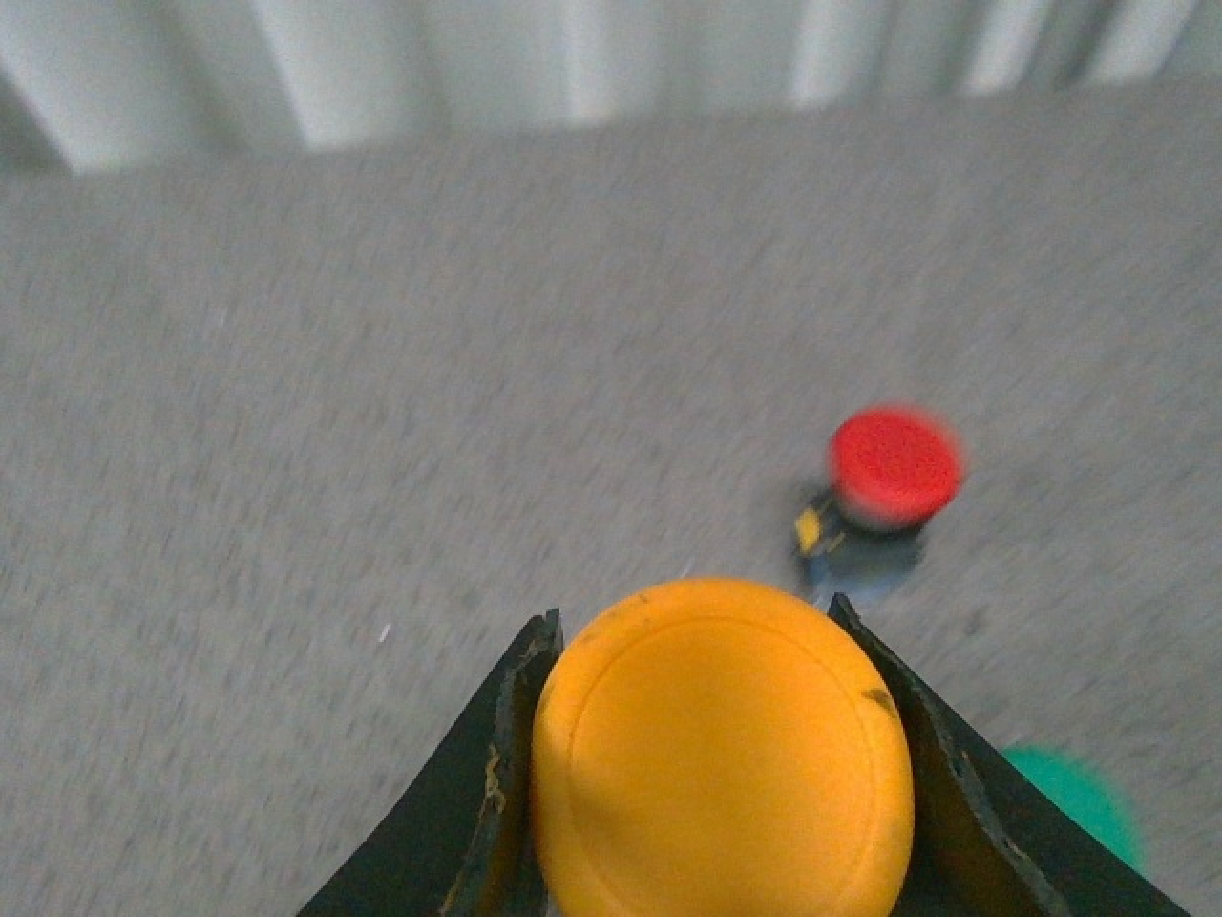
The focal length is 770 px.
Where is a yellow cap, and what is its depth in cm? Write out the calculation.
Pixel: (722, 772)
Edge pixels: (533, 747), (905, 747)
Span in pixels = 905 - 533 = 372 px
True span ~ 3.6 cm
Distance from the camera = focal length * true span / span in pixels = 770 * 3.6 / 372 = 7.5 cm
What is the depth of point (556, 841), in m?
0.072
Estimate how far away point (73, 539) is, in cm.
30.3
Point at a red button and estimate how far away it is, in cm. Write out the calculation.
Pixel: (892, 457)
Edge pixels: (829, 467), (963, 467)
Span in pixels = 963 - 829 = 134 px
True span ~ 3.8 cm
Distance from the camera = focal length * true span / span in pixels = 770 * 3.8 / 134 = 21.8 cm
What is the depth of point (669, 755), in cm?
7.5
